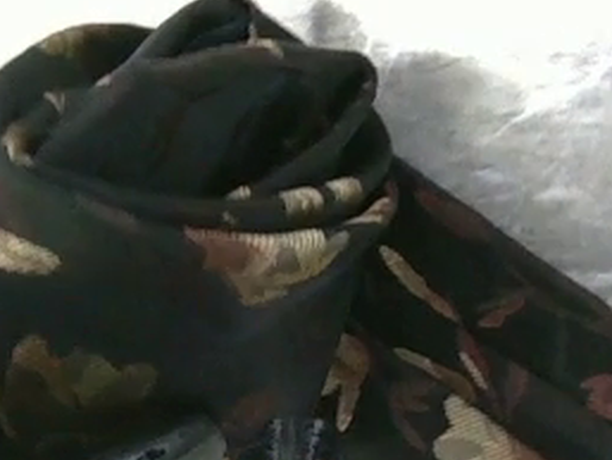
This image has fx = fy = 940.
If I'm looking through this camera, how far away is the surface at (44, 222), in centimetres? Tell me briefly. The surface at (44, 222) has a depth from the camera of 12.7 cm.
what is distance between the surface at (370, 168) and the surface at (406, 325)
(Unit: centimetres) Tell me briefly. The estimated distance from the surface at (406, 325) to the surface at (370, 168) is 4.1 cm.
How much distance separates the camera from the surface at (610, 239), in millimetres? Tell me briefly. The distance from the camera to the surface at (610, 239) is 168 mm.
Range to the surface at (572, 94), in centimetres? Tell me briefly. The estimated depth of the surface at (572, 94) from the camera is 16.7 cm.
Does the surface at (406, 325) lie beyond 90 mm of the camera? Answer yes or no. Yes
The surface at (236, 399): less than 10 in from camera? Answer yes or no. Yes
